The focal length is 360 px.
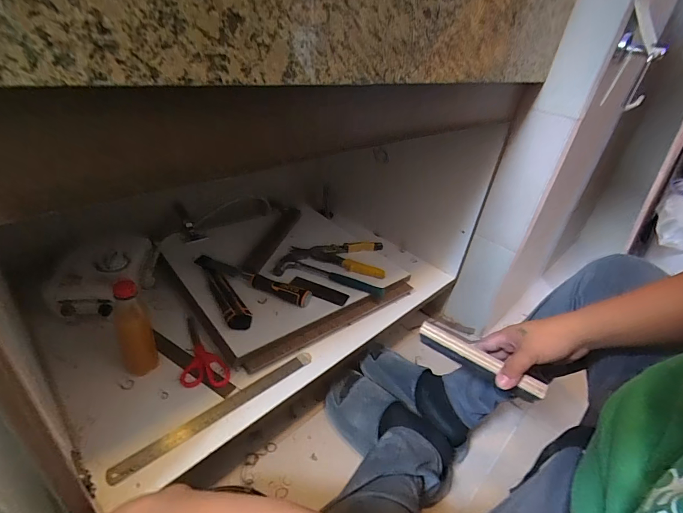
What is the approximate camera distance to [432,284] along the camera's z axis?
916 millimetres

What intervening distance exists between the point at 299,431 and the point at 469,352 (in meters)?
0.40

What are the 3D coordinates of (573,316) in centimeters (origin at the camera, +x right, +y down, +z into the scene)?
(29.7, 7.6, 45.7)

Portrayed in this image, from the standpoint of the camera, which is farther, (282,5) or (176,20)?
(282,5)

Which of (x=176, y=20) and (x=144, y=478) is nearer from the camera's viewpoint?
(x=176, y=20)

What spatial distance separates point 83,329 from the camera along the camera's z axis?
68.9 centimetres

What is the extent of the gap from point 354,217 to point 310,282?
42.7 centimetres

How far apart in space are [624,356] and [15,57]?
667 millimetres

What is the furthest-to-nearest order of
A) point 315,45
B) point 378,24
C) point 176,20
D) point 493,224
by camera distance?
point 493,224
point 378,24
point 315,45
point 176,20

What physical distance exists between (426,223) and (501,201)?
44.9cm

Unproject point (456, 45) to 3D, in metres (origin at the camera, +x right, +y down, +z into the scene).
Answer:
(0.142, -0.261, 0.441)

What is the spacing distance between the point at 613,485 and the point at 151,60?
1.420 ft

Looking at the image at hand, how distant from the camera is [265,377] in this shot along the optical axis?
24.97 inches

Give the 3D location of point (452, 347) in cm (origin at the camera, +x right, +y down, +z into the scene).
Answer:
(15.9, 13.1, 51.3)

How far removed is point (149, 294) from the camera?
0.78 metres

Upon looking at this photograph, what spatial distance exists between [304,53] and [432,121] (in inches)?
11.41

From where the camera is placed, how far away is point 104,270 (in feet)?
2.33

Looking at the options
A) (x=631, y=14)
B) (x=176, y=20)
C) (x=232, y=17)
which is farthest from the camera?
(x=631, y=14)

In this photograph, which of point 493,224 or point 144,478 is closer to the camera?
point 144,478

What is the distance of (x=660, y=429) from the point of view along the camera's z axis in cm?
25.4

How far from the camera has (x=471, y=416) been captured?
0.66m

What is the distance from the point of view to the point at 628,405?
0.31 meters

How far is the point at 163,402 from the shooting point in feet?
1.91
